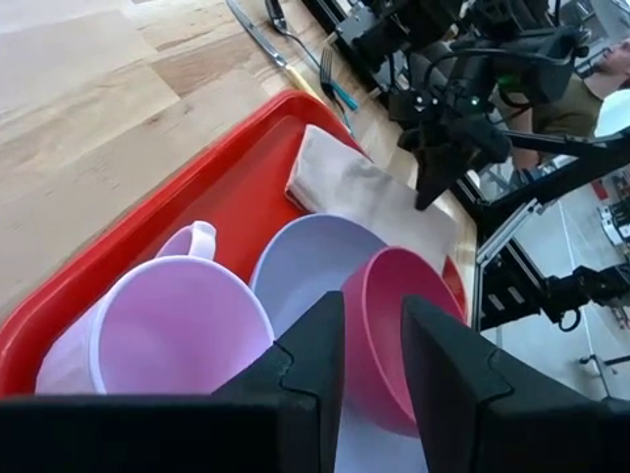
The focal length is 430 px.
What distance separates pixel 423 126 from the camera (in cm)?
49.7

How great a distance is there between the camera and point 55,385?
18.1cm

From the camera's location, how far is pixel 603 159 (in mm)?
640

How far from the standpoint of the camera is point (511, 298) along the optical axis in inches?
33.31

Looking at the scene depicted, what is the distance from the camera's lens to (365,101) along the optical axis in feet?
2.198

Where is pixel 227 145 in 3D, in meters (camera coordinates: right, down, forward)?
(-0.074, -0.078, 0.370)

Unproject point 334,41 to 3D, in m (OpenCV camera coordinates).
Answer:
(0.031, -0.307, 0.668)

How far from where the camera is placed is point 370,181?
0.527 m

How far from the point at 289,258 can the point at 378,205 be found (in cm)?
19.4

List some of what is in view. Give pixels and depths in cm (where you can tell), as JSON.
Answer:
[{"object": "plate", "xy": [305, 263], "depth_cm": 38.1}, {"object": "bowl", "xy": [397, 322]}, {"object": "cup", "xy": [173, 327], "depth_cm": 24.8}]

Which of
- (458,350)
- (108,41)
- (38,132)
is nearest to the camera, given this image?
(458,350)

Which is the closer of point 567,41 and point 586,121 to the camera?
point 567,41

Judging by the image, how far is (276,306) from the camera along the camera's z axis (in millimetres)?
342

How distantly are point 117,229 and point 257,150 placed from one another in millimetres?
189

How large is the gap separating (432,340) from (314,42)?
0.633 meters

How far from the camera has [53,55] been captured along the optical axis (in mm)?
314

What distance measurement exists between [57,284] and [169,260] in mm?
79

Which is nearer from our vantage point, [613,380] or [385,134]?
[385,134]
